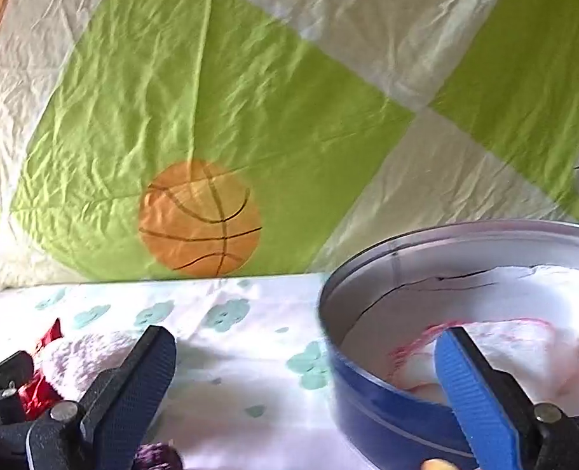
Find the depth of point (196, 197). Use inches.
~16.3 inches

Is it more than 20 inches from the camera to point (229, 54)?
no

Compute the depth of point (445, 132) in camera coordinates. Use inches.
~14.5 inches

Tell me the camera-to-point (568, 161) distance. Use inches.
~13.8 inches

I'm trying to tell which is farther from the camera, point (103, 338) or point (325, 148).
point (325, 148)

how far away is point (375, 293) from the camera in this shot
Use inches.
~13.6 inches

